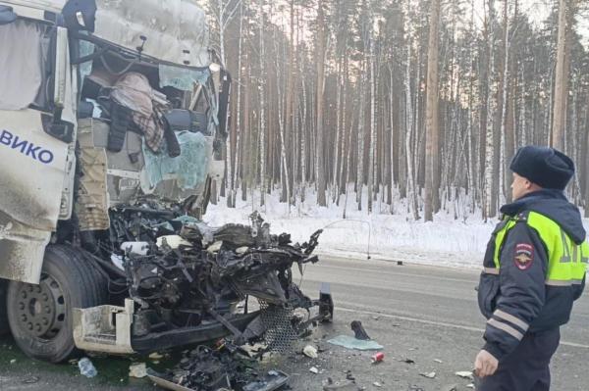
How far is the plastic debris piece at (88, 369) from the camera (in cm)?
457.4
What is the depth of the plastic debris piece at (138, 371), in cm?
461.7
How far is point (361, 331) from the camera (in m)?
5.80
